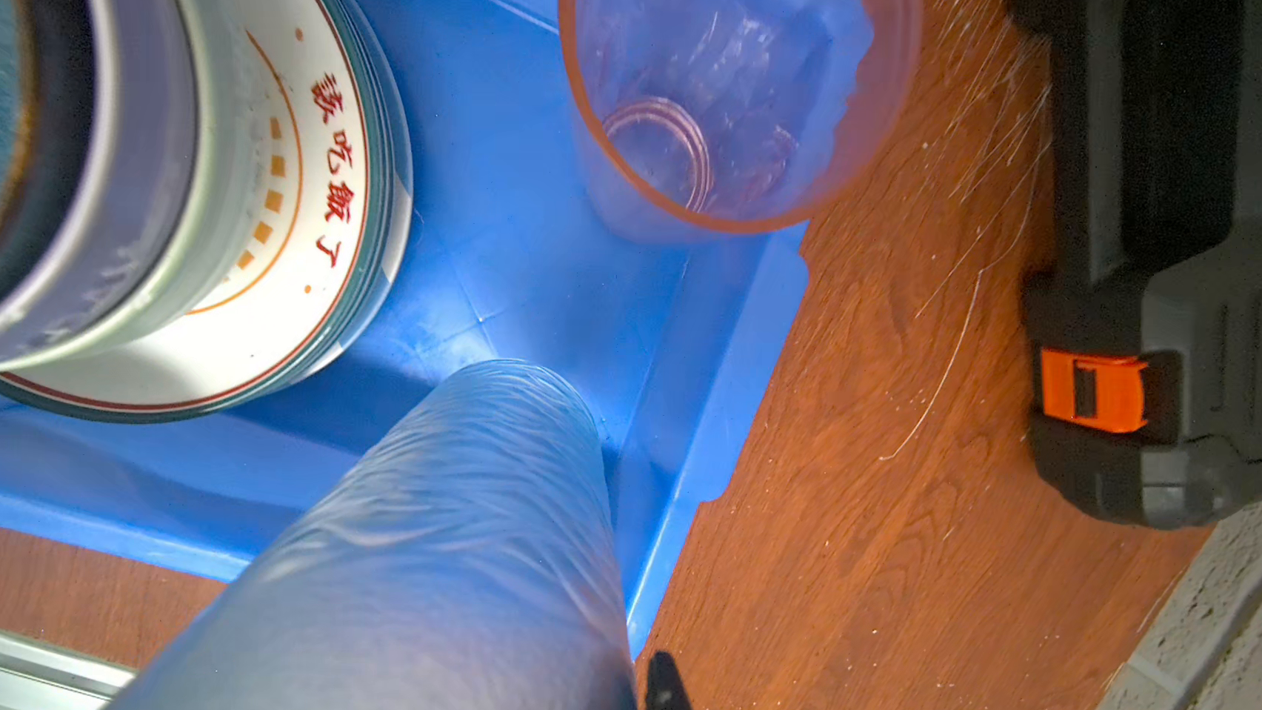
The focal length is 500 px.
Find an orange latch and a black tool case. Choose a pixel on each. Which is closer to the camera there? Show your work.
Orange latch: at (1093, 387), depth ~ 25.1 cm
Black tool case: at (1212, 64), depth ~ 21.4 cm
Compare the depths: 21.4 < 25.1
Closer to the camera: black tool case
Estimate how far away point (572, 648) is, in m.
0.070
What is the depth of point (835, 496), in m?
0.304
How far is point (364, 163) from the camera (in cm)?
19.3
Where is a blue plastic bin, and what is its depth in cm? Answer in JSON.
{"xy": [663, 326], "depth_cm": 26.5}
